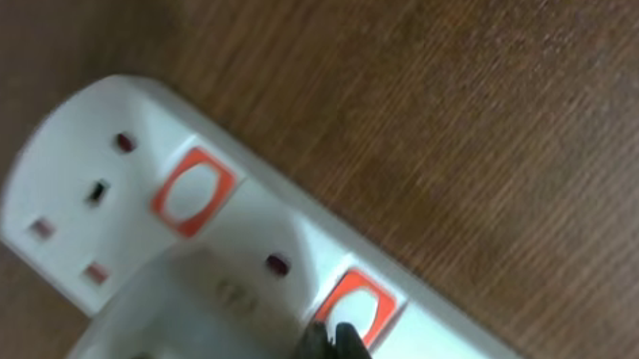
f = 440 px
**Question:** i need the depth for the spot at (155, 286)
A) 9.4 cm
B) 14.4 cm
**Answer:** A) 9.4 cm

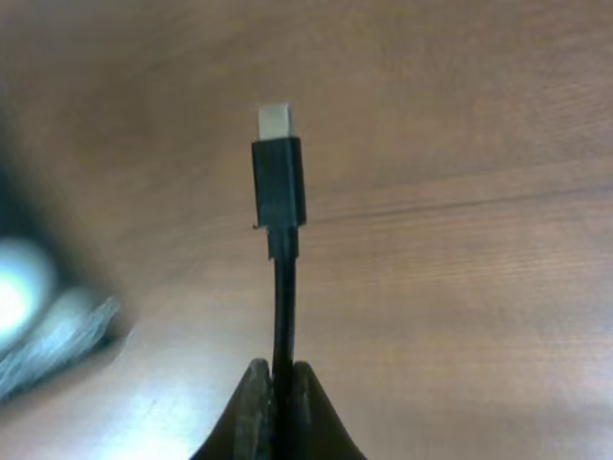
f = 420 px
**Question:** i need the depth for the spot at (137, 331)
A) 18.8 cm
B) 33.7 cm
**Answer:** B) 33.7 cm

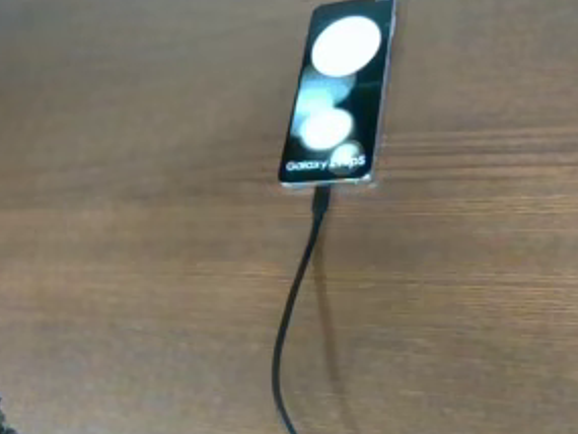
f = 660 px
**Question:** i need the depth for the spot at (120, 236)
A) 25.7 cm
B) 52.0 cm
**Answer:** B) 52.0 cm

